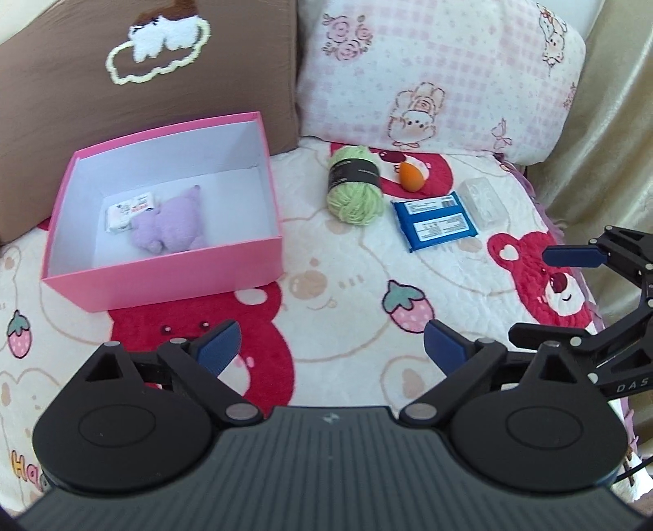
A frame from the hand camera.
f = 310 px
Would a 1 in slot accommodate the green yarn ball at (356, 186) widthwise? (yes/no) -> no
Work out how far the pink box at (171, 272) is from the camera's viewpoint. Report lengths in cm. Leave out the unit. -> 28.2
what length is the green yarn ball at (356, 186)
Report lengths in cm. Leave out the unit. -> 11.4
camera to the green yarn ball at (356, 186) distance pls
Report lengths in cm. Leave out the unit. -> 38.8
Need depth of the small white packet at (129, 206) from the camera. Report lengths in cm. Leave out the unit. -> 37.1
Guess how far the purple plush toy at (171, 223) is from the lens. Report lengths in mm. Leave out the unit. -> 352
